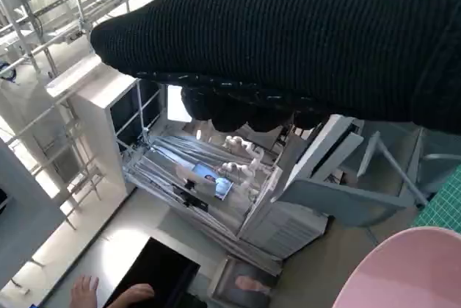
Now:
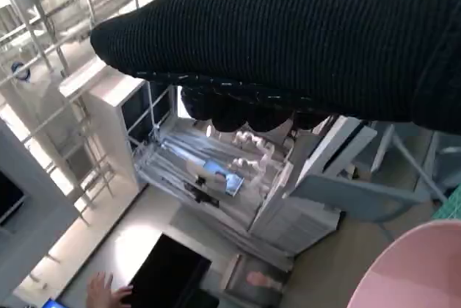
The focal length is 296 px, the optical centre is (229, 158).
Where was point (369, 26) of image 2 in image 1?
on the gripper
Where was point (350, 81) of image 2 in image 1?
on the gripper
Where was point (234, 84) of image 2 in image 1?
on the gripper
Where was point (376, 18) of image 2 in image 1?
on the gripper
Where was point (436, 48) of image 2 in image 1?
on the gripper
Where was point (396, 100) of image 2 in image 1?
on the gripper
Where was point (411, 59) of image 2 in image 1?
on the gripper
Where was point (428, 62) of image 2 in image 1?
on the gripper
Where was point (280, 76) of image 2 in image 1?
on the gripper
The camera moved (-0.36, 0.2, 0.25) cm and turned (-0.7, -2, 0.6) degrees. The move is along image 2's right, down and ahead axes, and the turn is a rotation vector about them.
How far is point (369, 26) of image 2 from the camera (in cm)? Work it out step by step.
In image 1: it moves with the camera, so can't triangulate
Estimated depth ≈ 5.8 cm
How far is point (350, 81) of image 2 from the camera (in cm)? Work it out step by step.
In image 1: it moves with the camera, so can't triangulate
Estimated depth ≈ 6.2 cm
